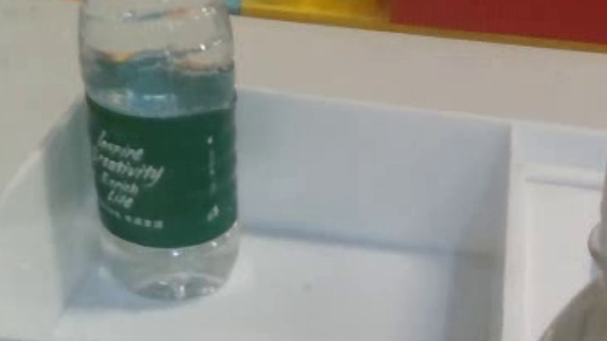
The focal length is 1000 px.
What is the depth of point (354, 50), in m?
0.71
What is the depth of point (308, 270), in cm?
48.9
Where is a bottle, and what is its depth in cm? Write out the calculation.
Position in the image: (152, 24)
Endpoints: (88, 113), (231, 110)
Size in the image = sqrt((231 - 88)^2 + (113 - 110)^2) = 143 px
True size ≈ 5.6 cm
Depth = focal length * true size / size in the image = 1000 * 5.6 / 143 = 39.2 cm
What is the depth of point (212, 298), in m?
0.46
